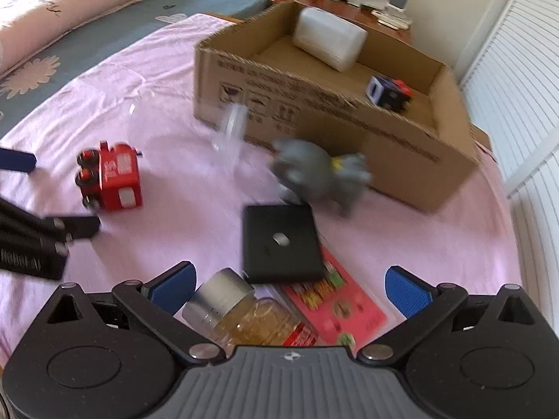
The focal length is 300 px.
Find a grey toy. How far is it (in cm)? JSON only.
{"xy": [309, 175], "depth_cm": 20.0}
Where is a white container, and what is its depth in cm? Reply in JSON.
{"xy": [324, 35], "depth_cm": 33.5}
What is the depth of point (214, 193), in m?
0.22
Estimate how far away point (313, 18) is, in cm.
33.0
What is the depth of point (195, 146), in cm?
24.2
